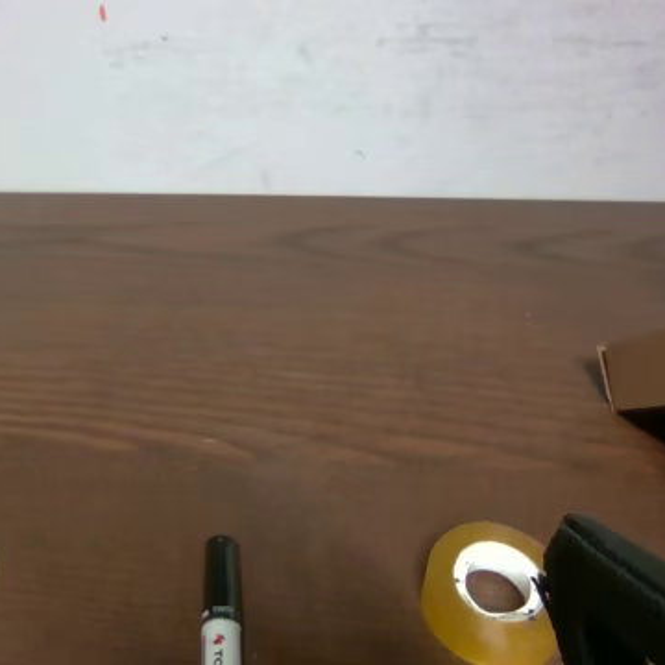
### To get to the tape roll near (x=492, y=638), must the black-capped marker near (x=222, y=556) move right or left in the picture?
Right

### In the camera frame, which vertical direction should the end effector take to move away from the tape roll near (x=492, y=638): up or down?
Up

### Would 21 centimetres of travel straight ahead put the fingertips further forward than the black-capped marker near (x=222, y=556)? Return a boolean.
True

